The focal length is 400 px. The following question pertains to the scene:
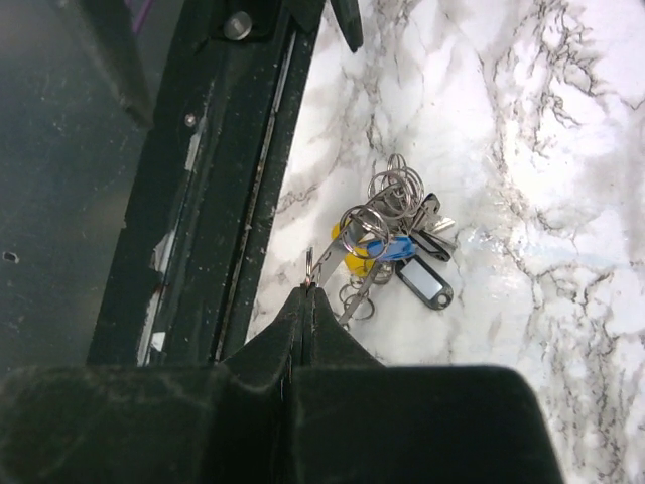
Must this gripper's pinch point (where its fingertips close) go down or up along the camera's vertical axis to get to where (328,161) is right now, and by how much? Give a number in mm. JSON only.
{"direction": "up", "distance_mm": 88}

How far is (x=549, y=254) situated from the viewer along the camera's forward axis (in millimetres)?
268

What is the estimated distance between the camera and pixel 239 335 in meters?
0.325

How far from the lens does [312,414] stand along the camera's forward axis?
0.104ft

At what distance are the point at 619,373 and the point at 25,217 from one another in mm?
543

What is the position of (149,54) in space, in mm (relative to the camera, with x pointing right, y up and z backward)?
(-183, 197, -408)

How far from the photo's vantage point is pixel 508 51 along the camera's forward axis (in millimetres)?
303

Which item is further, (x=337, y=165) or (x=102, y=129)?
(x=102, y=129)

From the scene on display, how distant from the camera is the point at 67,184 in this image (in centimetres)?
40.9

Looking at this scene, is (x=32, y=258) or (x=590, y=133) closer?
(x=590, y=133)

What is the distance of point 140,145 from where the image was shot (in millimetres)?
389

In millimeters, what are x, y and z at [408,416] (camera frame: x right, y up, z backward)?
(7, -14, -32)

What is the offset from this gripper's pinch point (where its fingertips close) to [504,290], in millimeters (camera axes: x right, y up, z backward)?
(130, -13, -123)

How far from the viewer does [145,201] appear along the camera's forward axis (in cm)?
37.3

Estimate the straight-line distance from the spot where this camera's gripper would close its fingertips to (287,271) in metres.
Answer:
0.174

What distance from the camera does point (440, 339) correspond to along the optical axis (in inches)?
10.96

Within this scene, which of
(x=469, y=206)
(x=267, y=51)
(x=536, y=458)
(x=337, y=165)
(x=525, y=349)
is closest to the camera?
(x=536, y=458)

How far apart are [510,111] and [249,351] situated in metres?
0.286

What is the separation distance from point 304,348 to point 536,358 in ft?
0.746

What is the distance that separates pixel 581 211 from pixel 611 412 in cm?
12.9

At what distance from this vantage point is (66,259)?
1.276ft

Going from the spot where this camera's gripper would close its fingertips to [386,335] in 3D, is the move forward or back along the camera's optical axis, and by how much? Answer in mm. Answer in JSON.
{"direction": "forward", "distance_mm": 141}

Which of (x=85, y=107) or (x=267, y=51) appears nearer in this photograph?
(x=267, y=51)

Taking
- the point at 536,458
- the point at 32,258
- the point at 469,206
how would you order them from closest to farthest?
the point at 536,458 < the point at 469,206 < the point at 32,258

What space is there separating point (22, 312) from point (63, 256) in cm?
7.1

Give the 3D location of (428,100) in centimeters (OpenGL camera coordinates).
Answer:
(8.3, 11.5, -31.4)

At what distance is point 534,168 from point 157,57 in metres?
0.372
